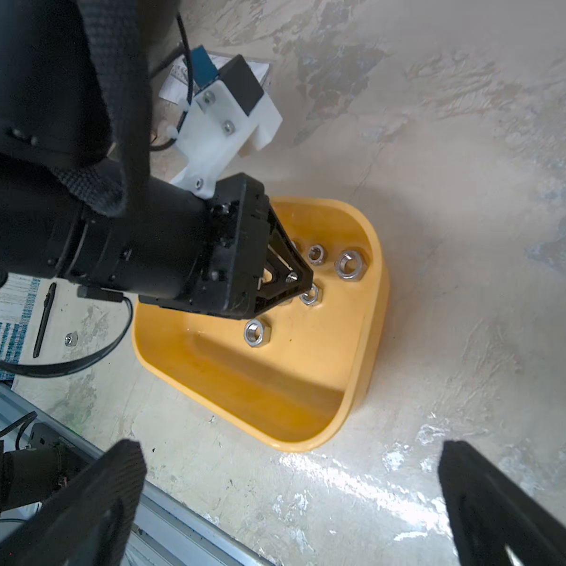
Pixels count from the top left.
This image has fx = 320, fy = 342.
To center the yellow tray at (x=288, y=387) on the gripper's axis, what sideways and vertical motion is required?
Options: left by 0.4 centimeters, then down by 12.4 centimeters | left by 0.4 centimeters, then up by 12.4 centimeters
left by 0.4 centimeters, then down by 12.4 centimeters
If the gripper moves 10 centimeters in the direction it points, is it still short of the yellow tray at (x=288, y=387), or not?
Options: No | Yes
Yes
